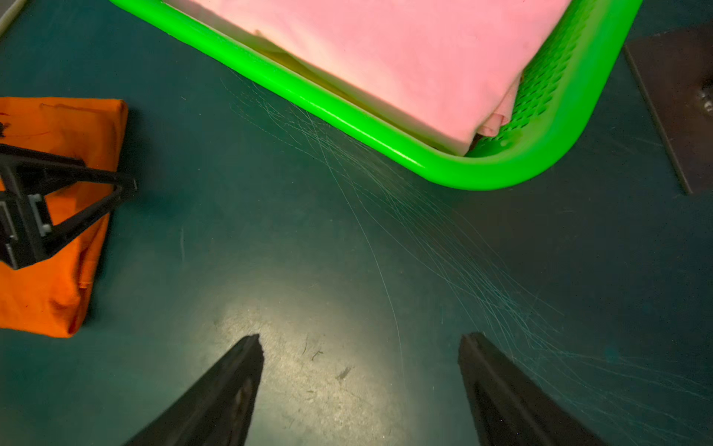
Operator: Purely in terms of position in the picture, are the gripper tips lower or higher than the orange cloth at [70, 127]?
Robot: lower
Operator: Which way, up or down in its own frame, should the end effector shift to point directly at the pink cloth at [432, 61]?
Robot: up
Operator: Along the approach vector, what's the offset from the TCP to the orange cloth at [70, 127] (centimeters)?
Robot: ~18.2 cm
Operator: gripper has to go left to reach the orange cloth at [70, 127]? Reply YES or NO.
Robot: YES
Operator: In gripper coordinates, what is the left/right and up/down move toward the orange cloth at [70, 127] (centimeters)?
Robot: 27.6 cm left and 5.3 cm up
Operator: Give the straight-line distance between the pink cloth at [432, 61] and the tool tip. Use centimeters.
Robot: ~19.2 cm
